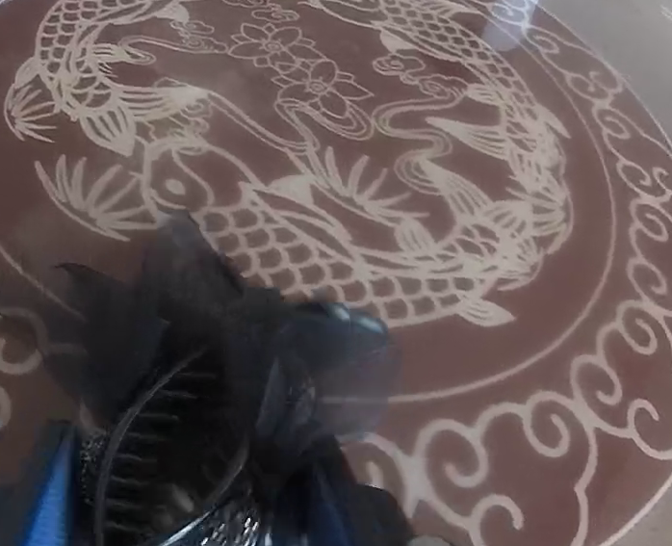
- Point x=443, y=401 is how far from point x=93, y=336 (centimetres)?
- 9 centimetres.
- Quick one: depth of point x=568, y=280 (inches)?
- 7 inches.
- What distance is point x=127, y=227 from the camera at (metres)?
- 0.15 metres.
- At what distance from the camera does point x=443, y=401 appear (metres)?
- 0.15 metres.
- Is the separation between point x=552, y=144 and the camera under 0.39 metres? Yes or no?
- Yes.
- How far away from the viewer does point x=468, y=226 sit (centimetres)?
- 18 centimetres.
